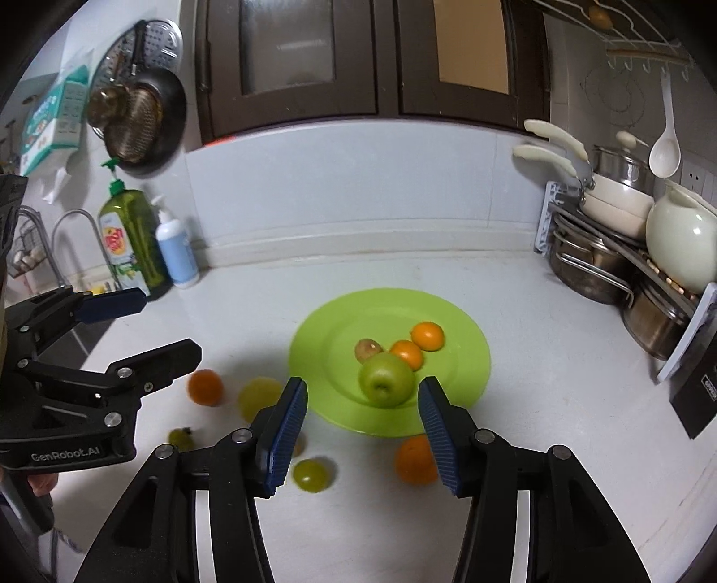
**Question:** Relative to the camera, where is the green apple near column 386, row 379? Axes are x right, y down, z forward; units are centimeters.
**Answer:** (2.1, 6.0, 22.8)

